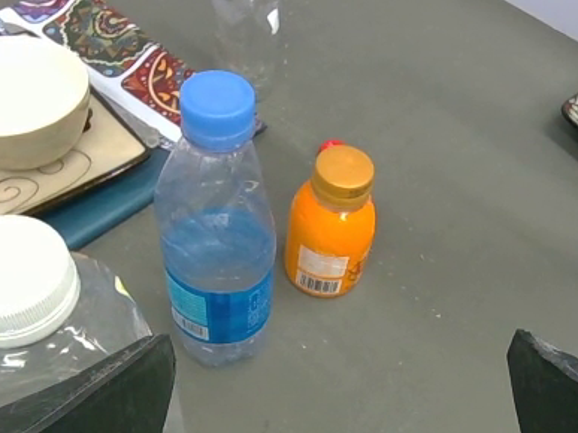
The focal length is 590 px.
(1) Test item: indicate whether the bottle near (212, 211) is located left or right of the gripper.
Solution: Left.
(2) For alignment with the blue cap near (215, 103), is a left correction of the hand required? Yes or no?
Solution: Yes.
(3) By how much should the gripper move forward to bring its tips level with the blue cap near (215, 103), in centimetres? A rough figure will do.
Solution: 13 cm.
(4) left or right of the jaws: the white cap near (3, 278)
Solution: Left.
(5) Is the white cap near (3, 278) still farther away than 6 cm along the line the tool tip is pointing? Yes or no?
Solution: No.
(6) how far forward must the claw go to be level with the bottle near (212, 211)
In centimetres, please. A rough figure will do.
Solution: 12 cm.
